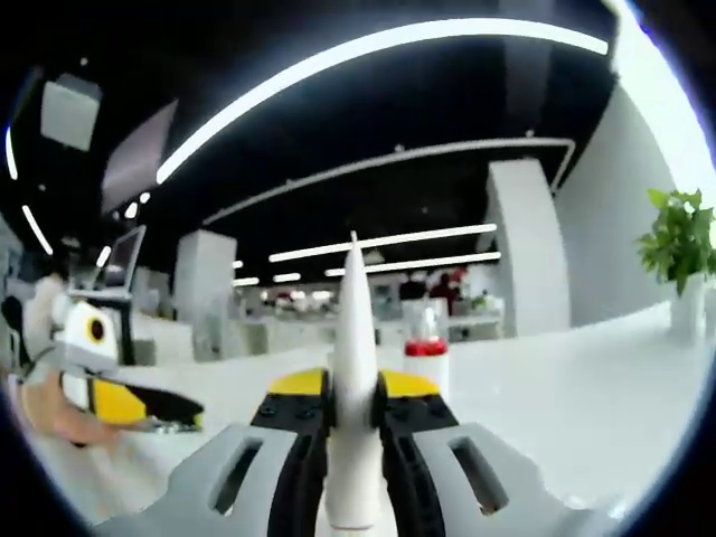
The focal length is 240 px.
| more distant of the red-capped bottle near <426, 357> / the tube near <357, 369> | The red-capped bottle |
| camera range to the spot at <241, 87> | 1.6 m |
| sensor-to-spot at <350, 126> distance | 2.3 m |
| the spot at <173, 161> vs the spot at <377, 73> nearer camera | The spot at <377, 73> |
| the spot at <190, 147> depth from viewpoint | 1.8 m |
| line length the tube near <357, 369> to the red-capped bottle near <426, 357> | 0.1 m |
